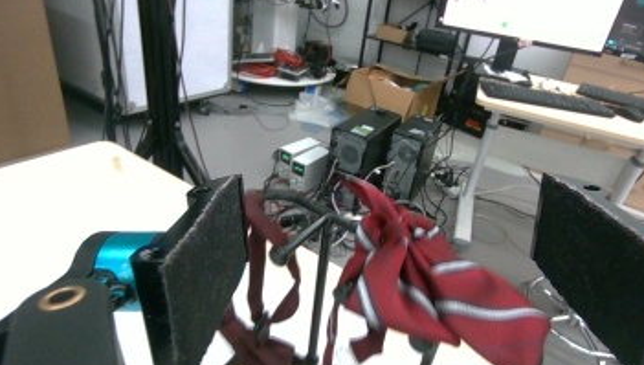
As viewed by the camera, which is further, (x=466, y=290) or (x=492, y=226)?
(x=492, y=226)

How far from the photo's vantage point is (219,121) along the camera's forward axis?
2393 millimetres

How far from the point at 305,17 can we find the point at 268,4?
50.7 cm

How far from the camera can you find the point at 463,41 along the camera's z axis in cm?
257.9

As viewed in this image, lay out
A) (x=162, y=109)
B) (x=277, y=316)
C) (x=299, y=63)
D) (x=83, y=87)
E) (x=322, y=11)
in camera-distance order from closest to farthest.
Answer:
(x=277, y=316) → (x=162, y=109) → (x=83, y=87) → (x=299, y=63) → (x=322, y=11)

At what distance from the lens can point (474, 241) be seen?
65.13 inches

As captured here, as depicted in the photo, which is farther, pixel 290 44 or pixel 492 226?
pixel 290 44

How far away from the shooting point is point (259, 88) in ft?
9.82

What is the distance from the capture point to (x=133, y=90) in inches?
76.62

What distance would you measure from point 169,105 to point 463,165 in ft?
5.21

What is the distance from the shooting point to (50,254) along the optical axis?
459 mm

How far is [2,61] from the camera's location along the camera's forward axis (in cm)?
159.7

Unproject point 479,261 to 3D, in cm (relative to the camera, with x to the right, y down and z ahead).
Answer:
(62.9, 31.4, 154.8)

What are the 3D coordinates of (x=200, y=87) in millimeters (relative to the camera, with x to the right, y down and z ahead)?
(-697, -553, 2359)

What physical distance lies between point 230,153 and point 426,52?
5.171 feet

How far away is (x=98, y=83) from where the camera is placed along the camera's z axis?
6.732 ft

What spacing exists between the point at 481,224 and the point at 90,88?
2.05 m

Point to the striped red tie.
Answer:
[428, 285]
